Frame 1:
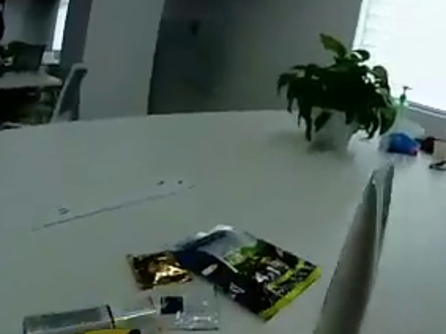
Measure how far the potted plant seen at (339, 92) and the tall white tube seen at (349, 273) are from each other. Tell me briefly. That's roughly 85 centimetres.
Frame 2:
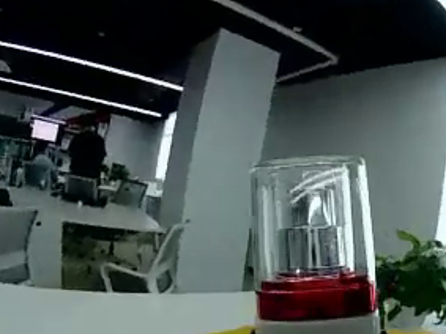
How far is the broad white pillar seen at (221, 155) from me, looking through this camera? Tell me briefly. The depth is 326 centimetres.
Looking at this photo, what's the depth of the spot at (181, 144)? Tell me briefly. Approximately 340 centimetres.
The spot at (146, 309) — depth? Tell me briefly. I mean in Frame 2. That's 99 centimetres.
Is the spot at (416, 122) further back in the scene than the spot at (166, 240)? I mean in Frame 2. yes
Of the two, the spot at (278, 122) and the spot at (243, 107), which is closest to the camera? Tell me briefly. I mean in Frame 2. It's the spot at (243, 107).
